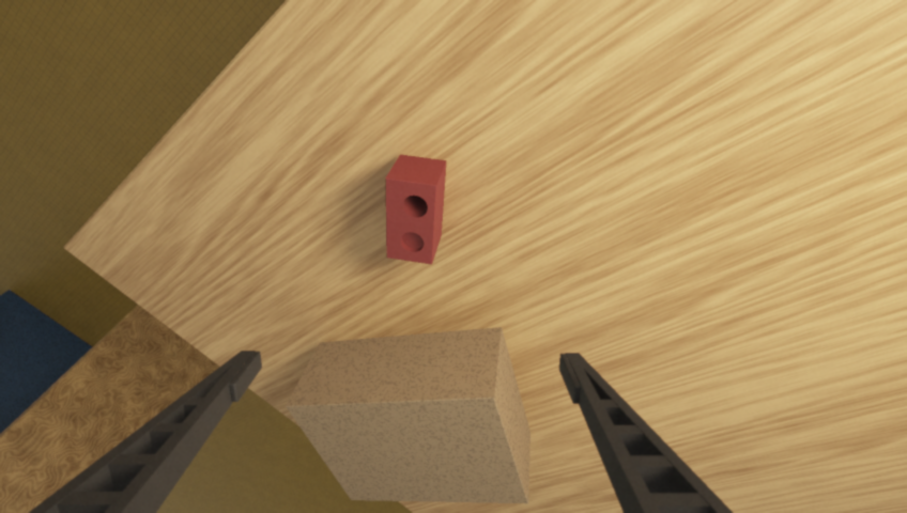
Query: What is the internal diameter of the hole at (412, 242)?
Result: Approximately 19 millimetres.
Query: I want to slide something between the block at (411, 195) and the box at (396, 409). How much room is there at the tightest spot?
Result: Approximately 113 millimetres.
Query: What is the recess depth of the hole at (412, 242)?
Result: Approximately 5 millimetres.
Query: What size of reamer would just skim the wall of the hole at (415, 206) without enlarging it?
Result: Approximately 19 millimetres.
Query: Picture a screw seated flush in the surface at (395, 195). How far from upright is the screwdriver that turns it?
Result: Approximately 0°.
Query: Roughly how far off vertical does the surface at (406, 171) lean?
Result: Approximately 0°.
